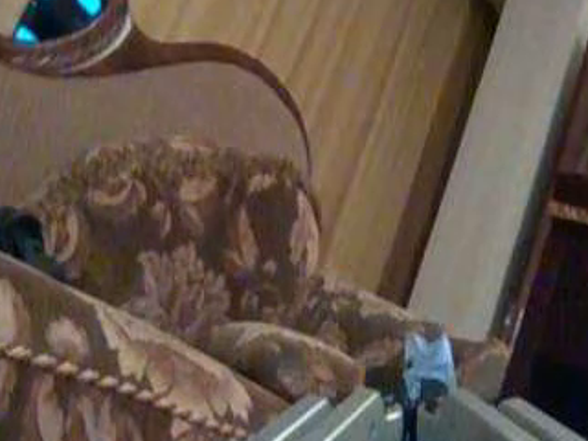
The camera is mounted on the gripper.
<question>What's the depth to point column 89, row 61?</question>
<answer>164 cm</answer>
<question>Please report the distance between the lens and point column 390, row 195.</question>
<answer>336 cm</answer>
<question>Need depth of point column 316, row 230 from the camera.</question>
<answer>186 cm</answer>
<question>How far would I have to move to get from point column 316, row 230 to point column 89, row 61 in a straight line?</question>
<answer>73 cm</answer>
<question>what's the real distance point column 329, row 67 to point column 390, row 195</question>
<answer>73 cm</answer>
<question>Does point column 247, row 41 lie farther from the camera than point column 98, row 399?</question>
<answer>Yes</answer>
